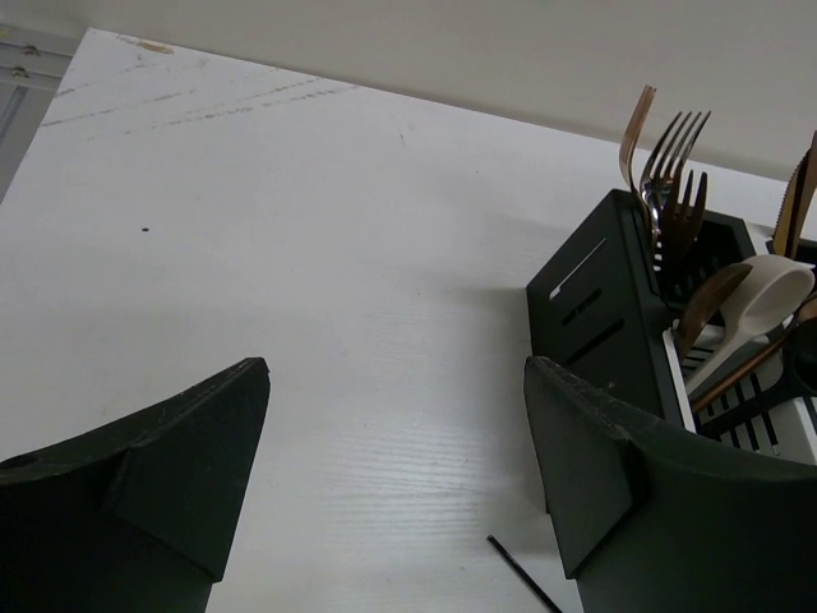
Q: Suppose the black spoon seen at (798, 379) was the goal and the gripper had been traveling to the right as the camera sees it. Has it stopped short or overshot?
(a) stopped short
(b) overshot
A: a
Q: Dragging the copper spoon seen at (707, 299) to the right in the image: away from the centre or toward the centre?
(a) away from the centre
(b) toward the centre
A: a
